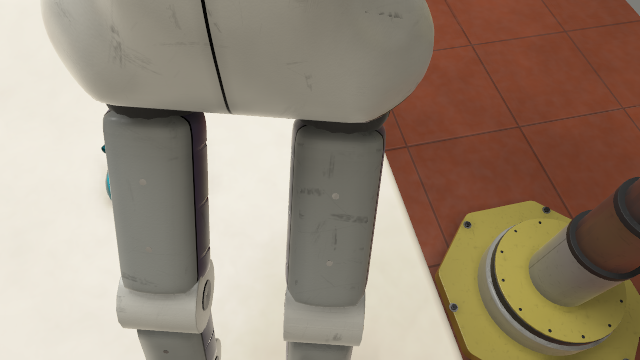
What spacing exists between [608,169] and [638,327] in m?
0.58

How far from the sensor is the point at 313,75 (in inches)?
4.02

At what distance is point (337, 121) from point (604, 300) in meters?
1.35

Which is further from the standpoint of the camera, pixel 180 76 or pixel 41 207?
pixel 41 207

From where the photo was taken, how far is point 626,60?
1.91m

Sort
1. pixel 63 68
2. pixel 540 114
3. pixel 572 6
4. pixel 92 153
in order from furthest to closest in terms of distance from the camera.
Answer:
pixel 572 6, pixel 540 114, pixel 63 68, pixel 92 153

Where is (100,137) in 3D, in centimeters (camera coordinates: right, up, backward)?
(-31.9, 6.2, -65.4)

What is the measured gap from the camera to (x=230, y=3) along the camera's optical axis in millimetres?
83

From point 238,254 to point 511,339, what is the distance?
3.242 feet

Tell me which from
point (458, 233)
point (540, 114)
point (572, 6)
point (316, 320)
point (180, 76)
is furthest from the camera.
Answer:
point (572, 6)

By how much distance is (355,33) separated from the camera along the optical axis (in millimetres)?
99

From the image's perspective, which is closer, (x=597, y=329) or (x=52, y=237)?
(x=52, y=237)

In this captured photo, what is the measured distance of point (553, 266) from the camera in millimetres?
1110

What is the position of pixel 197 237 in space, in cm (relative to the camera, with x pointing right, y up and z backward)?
(-4.2, -2.0, -15.3)

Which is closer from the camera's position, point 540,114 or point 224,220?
point 224,220

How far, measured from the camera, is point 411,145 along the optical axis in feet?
5.36

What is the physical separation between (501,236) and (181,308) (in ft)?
4.30

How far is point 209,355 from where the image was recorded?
0.19 meters

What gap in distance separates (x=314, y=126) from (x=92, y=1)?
0.06m

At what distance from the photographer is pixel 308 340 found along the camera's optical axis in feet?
0.53

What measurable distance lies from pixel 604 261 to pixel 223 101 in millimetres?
1095

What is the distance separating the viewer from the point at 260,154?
2.128 ft

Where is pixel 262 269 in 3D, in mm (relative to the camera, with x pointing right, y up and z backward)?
(-71, -111, -559)
